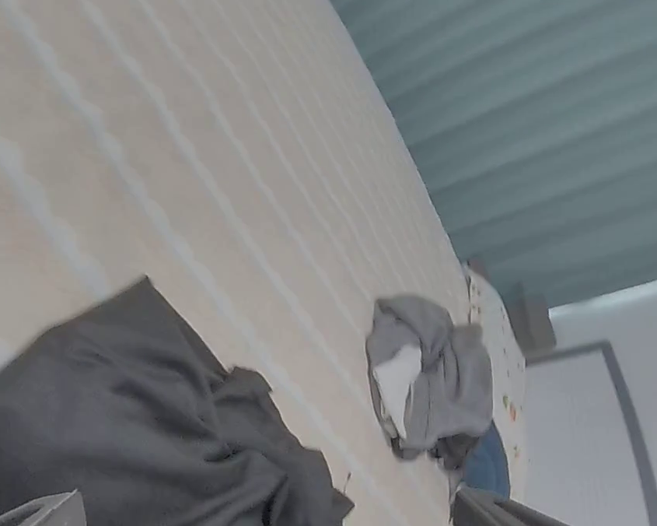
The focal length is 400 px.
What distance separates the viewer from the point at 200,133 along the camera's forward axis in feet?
1.163

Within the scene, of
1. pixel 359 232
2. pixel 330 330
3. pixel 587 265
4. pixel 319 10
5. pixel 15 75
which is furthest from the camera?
pixel 587 265

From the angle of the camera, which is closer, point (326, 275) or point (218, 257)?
point (218, 257)

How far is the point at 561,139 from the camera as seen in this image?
4.654 feet

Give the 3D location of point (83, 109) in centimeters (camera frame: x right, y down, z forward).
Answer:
(-16.7, -11.2, 24.4)

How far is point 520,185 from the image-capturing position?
1550 mm

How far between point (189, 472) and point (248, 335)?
0.142 meters

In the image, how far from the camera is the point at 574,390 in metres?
1.277

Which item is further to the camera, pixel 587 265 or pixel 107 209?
pixel 587 265

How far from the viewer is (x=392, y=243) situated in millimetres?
765

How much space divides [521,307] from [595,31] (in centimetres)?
112.2

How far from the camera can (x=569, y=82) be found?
1316mm

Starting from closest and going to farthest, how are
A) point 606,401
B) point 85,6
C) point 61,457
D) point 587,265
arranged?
1. point 61,457
2. point 85,6
3. point 606,401
4. point 587,265

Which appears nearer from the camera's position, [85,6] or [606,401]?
[85,6]

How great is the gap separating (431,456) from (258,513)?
0.477 metres

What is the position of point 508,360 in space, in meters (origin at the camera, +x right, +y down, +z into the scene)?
(0.517, 0.267, 1.098)

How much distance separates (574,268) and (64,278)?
1886 millimetres

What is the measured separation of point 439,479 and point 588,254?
1373 mm

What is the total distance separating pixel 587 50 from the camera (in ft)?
4.078

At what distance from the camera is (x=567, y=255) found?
63.91 inches

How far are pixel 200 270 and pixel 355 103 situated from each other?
719 mm

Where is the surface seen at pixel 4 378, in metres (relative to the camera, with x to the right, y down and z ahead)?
(-0.149, 0.051, 0.145)

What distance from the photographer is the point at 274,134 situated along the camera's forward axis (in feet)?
1.588
